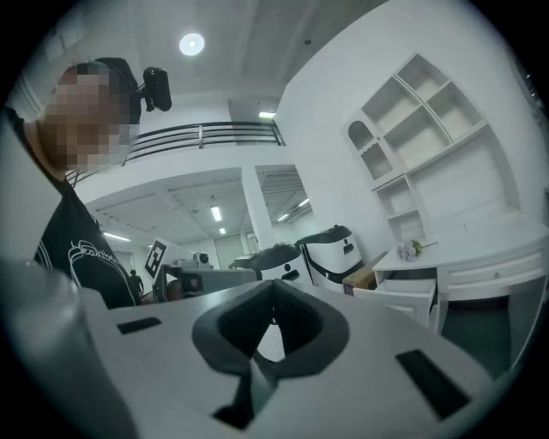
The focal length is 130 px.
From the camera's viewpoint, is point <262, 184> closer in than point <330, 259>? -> No
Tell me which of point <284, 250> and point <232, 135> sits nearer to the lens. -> Point <284, 250>
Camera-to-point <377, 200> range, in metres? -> 0.879 metres
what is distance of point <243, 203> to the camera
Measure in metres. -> 3.798 metres
